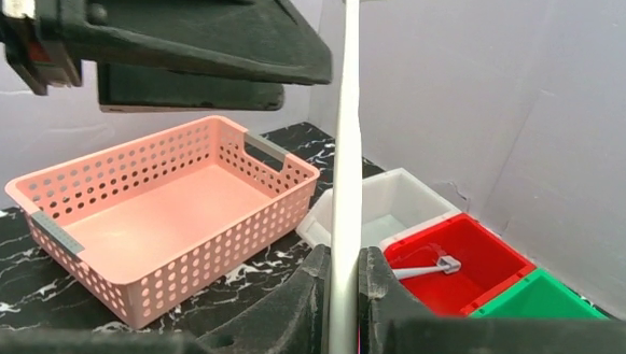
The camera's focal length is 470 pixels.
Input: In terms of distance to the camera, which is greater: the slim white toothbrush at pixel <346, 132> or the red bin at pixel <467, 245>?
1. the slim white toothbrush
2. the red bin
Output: 2
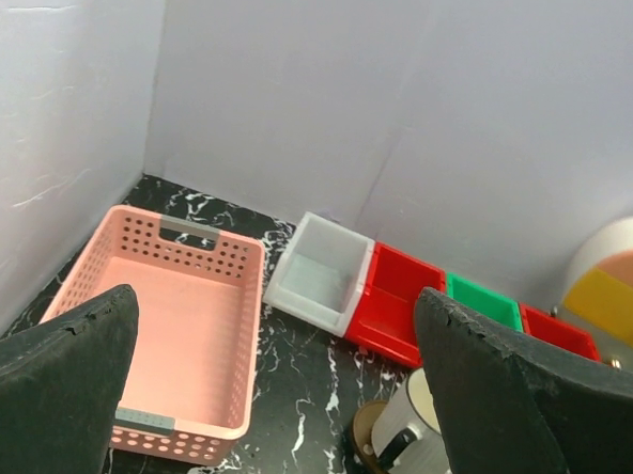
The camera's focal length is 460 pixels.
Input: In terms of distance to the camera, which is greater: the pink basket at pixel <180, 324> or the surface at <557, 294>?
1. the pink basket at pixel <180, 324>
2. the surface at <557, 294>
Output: 2
